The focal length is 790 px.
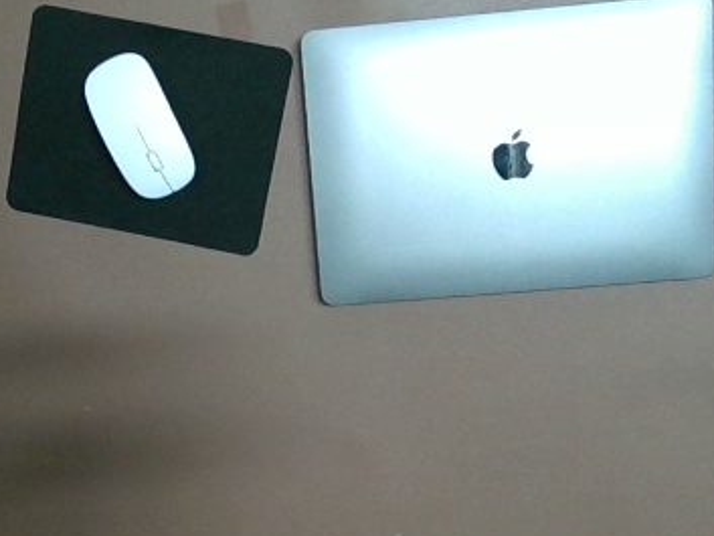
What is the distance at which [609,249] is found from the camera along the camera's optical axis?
2.044 ft

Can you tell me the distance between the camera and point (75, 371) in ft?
2.038

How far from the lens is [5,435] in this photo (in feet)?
2.050

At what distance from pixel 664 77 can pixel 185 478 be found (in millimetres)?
485

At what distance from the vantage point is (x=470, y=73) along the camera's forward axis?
1.971ft

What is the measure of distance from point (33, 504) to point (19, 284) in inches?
7.46

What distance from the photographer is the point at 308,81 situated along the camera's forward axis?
596mm

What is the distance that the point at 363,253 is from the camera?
61.5 cm

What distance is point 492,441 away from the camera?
644 millimetres

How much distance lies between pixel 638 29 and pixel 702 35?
0.047m

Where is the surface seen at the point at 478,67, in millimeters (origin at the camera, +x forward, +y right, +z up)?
(601, 89, 149)

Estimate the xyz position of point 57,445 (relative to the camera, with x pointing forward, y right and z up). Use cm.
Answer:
(62.8, -25.0, -14.9)

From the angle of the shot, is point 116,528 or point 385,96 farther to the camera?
point 116,528

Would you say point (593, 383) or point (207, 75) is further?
point (593, 383)

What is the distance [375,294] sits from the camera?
62.0 centimetres

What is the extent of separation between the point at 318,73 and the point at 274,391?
0.826ft

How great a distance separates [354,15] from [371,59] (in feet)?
0.119

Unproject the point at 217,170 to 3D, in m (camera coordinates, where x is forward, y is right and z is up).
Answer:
(0.605, -0.109, 0.076)

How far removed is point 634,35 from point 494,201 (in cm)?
15.6

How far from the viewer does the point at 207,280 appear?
2.025 feet
